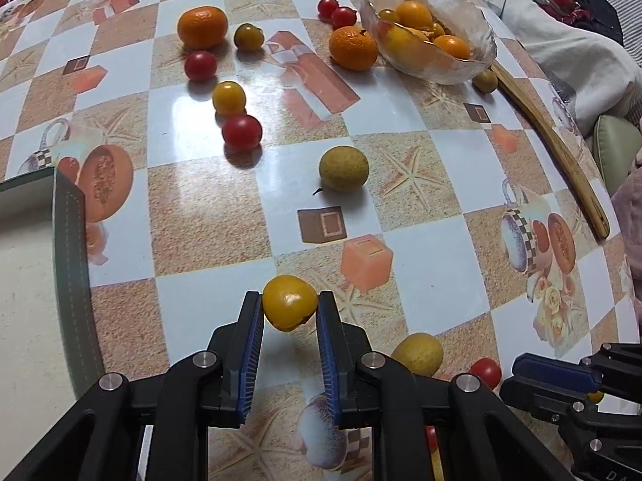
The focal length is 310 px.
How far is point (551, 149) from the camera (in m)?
0.212
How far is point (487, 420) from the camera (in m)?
0.051
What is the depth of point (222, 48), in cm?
21.0
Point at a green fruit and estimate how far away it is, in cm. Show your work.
Position in the image: (343, 169)
Opposite edges: (318, 169), (369, 169)
Size in the image = 369 - 318 = 51 px
Actual size ≈ 2.8 cm
Depth = focal length · actual size / size in the image = 310 · 2.8 / 51 = 17.0 cm
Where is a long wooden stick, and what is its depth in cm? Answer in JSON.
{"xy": [547, 143], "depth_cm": 21.5}
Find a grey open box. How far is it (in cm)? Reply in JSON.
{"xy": [70, 255], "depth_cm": 12.9}
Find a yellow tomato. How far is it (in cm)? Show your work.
Position in the image: (289, 307)
Opposite edges: (268, 282), (307, 321)
Size in the image = √((307 - 268)² + (321 - 282)²) = 55 px
Actual size ≈ 2.1 cm
Depth = focal length · actual size / size in the image = 310 · 2.1 / 55 = 11.8 cm
